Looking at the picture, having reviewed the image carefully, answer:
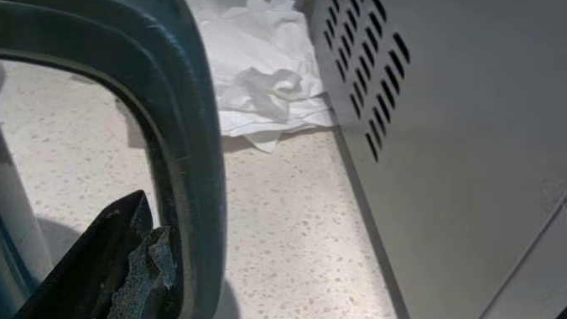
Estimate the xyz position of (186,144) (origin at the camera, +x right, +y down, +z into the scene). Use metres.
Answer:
(-0.021, -0.003, 0.122)

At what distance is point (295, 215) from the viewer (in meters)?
0.357

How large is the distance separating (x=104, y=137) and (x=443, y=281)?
0.250m

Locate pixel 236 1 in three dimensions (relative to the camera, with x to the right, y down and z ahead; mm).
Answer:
(-39, -132, 474)

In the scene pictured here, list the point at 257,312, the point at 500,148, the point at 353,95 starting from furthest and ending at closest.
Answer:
the point at 353,95 > the point at 257,312 > the point at 500,148

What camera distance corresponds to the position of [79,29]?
100mm

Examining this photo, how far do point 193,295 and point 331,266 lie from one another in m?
0.176

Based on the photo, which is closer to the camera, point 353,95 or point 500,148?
point 500,148

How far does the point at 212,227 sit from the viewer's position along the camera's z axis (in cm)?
14.5

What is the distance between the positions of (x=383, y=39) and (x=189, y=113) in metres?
0.213

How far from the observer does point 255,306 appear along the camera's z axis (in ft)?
0.992

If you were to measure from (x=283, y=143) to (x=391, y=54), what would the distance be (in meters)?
0.132

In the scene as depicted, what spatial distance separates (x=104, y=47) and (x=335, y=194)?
0.935ft

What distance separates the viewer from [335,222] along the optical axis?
357 millimetres

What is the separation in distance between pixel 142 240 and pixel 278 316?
0.207 meters

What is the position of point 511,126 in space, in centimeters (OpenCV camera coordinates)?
(8.2, -1.2, 19.1)

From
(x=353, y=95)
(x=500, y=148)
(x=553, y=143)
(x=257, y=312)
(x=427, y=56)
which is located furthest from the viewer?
(x=353, y=95)

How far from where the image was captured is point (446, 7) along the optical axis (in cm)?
23.5

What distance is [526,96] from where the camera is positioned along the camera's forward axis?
18.2 cm

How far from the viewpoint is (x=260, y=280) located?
12.45 inches

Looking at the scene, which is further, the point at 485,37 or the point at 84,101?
the point at 84,101

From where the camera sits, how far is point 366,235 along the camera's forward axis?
1.154 feet

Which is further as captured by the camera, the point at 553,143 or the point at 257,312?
the point at 257,312
